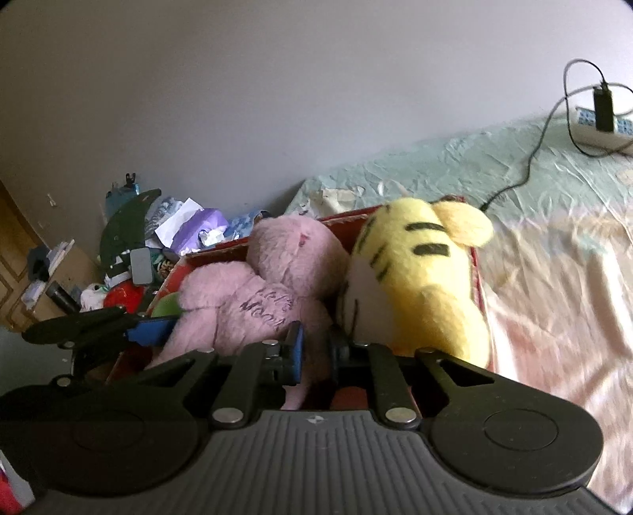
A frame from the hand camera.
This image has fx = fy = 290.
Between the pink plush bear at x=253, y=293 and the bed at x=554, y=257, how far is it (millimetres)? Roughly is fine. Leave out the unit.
292
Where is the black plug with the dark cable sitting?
In the white power strip
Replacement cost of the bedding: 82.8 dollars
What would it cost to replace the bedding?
Replacing the bedding would cost 82.8 dollars.
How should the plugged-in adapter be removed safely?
Grip the plug body, not the cable
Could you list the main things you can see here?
There are two plush toys in a red box, a power strip with a plugged-in cable, a crumpled sheet, a pile of mixed items and a black gripper.
